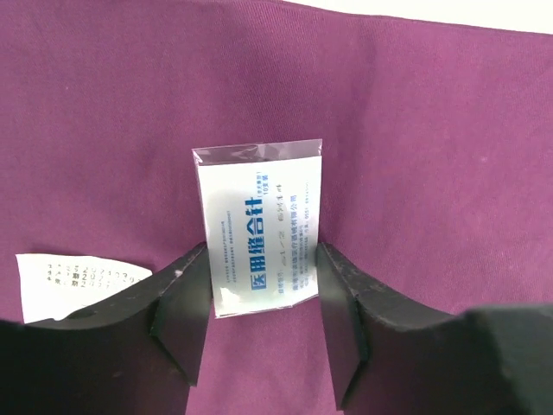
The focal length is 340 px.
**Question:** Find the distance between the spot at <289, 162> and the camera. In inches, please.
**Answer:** Around 4.9 inches.

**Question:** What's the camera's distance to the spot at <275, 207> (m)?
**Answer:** Around 0.132 metres.

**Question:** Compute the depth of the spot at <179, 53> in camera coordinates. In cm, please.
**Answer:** Around 12.6 centimetres.

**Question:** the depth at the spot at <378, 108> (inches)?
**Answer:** Around 5.2 inches.

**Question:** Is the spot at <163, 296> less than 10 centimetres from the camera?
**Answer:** Yes.

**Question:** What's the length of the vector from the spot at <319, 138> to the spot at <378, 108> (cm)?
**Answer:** Around 2.6 centimetres.

